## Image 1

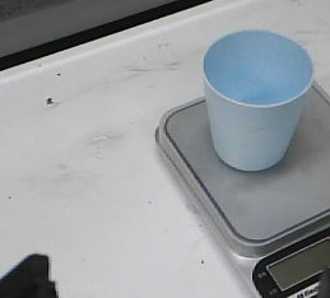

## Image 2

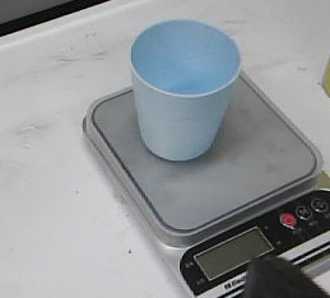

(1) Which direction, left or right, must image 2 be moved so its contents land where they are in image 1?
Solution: right
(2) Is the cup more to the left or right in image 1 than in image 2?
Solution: right
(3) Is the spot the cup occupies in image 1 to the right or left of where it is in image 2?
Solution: right
